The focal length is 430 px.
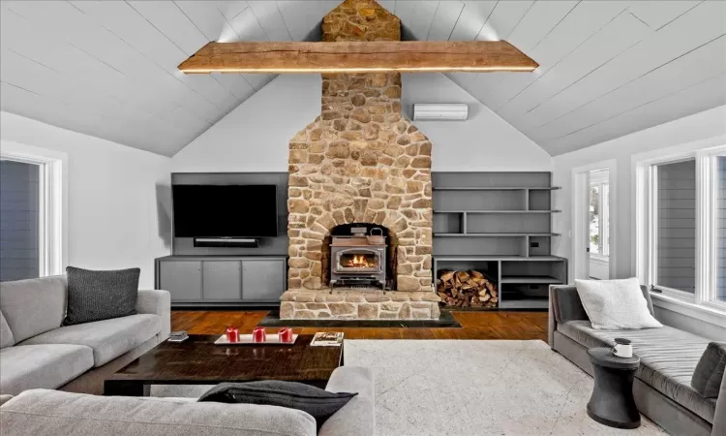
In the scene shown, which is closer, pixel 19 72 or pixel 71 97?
pixel 19 72

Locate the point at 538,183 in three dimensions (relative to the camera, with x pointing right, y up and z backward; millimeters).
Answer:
(2610, 510, -6328)

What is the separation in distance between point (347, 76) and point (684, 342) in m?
4.49

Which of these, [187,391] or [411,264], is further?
[411,264]

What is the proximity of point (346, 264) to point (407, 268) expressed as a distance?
80 centimetres

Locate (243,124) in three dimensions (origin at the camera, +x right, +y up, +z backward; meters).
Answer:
(-1.74, 1.36, -6.21)

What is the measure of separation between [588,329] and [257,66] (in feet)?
12.5

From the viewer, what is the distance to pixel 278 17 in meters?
4.58

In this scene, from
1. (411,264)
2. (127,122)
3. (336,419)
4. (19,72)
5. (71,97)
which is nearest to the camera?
(336,419)

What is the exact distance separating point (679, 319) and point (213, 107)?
563 centimetres

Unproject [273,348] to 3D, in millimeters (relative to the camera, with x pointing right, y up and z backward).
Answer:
(-614, -893, -2924)

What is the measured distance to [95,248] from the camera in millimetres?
4602

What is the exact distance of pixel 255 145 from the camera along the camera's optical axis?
246 inches

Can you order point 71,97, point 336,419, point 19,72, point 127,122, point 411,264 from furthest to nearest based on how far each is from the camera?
point 411,264 > point 127,122 > point 71,97 > point 19,72 > point 336,419

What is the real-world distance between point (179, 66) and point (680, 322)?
515 centimetres

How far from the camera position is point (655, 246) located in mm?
4207

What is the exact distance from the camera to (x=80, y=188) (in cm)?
438

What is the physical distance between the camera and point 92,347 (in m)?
2.95

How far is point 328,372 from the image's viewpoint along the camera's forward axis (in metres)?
2.46

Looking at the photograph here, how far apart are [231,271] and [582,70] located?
187 inches

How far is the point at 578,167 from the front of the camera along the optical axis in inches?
218

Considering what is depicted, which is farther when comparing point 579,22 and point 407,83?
point 407,83

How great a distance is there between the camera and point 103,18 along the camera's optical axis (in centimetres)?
301
